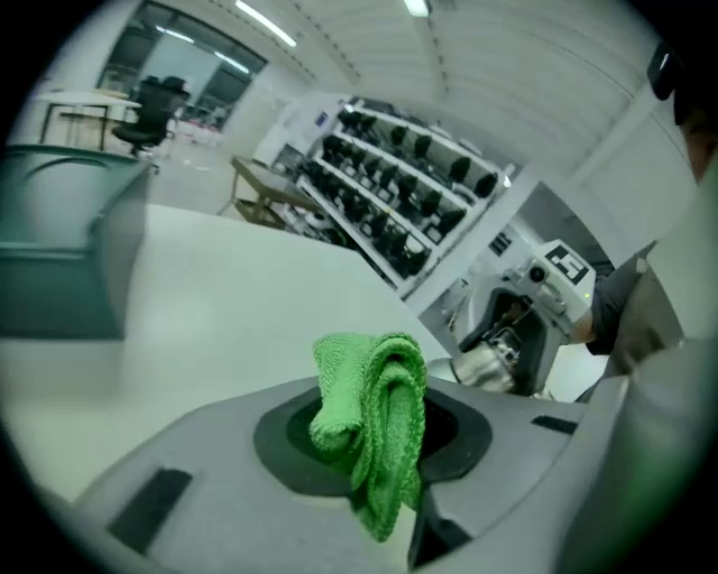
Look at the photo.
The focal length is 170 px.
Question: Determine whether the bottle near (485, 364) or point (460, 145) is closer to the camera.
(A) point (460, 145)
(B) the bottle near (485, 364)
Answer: (B) the bottle near (485, 364)

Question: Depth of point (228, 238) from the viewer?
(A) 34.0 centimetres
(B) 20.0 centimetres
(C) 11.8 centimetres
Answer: (B) 20.0 centimetres

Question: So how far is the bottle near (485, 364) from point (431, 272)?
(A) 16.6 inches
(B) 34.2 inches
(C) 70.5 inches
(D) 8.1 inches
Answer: (C) 70.5 inches

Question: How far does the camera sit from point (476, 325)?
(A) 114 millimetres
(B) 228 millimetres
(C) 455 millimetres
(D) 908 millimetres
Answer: (A) 114 millimetres

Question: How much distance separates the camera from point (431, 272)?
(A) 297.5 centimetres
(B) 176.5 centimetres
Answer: (B) 176.5 centimetres

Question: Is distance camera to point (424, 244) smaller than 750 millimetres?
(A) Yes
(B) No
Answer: (B) No

